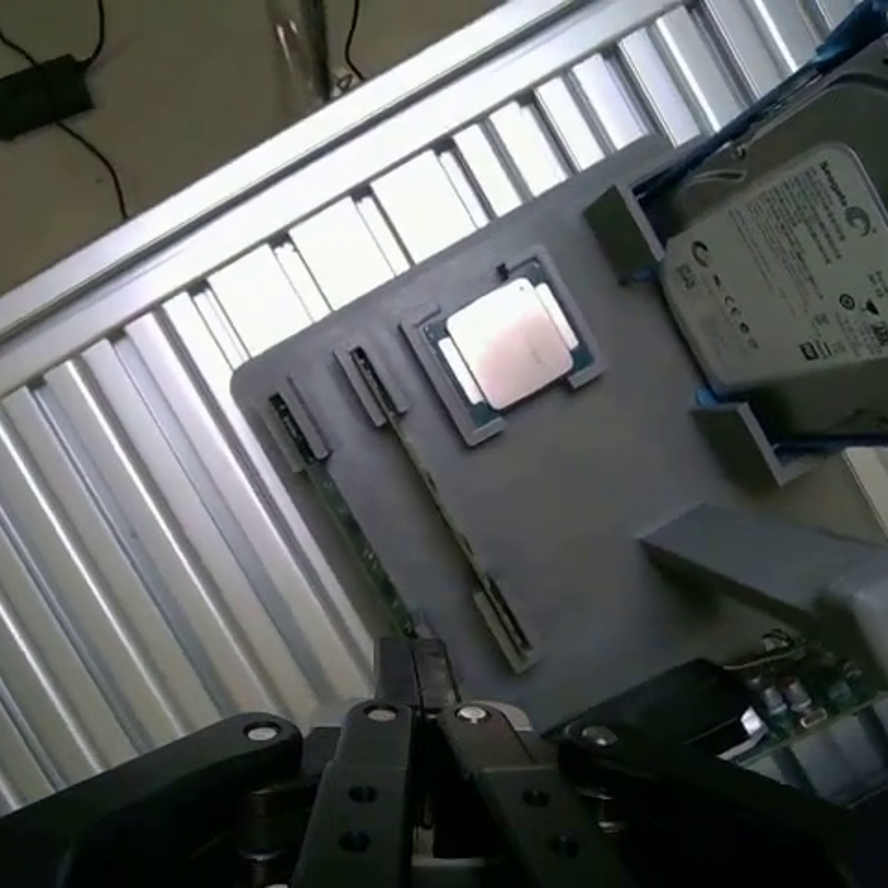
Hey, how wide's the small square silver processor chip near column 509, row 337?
Roughly 4 centimetres.
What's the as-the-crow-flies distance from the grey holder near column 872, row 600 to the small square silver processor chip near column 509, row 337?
About 16 centimetres.
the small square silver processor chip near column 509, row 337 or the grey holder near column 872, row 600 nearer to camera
Should be the grey holder.
